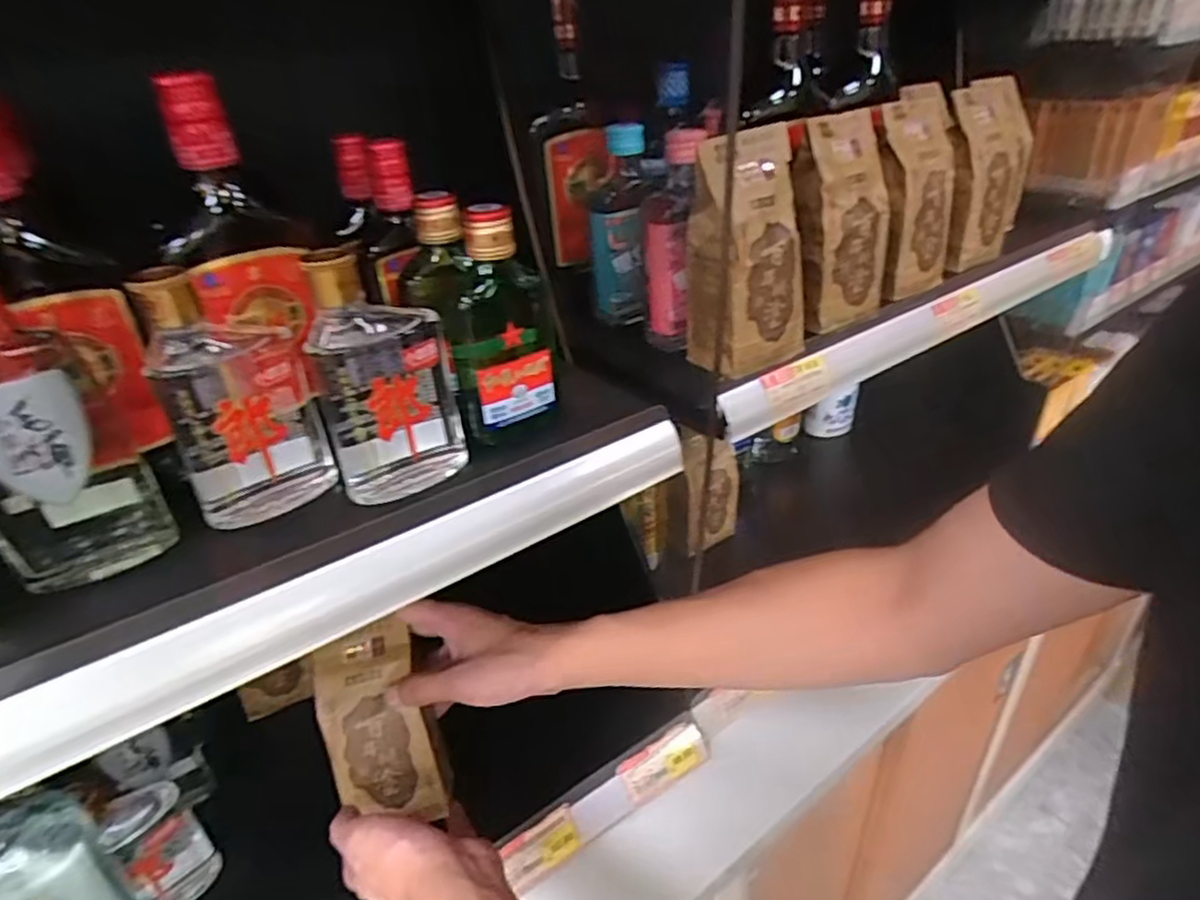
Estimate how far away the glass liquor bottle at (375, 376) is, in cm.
36.1
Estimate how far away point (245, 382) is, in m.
0.331
